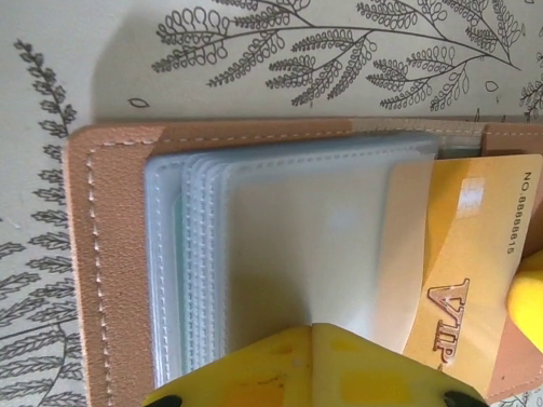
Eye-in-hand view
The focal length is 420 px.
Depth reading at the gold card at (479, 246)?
4.4 inches.
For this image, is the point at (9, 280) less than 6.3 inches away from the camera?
Yes.
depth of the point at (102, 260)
3.1 inches.
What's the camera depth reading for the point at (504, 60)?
4.7 inches.
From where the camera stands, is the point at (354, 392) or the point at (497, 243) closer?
The point at (354, 392).
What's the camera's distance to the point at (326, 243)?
3.5 inches.
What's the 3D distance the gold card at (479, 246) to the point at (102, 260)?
3.7 inches.
